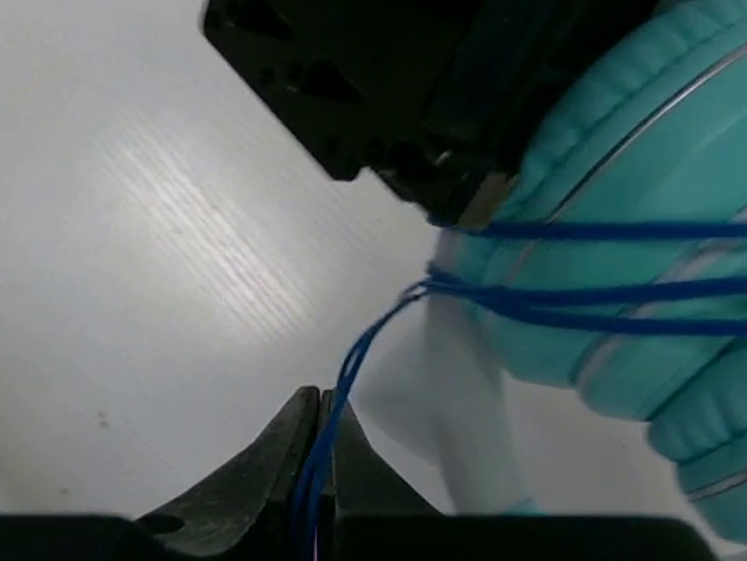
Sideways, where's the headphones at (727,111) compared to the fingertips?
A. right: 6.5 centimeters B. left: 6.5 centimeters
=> A
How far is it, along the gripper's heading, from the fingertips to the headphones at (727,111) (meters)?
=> 0.009 meters
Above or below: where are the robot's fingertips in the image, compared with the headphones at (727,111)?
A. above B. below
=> B
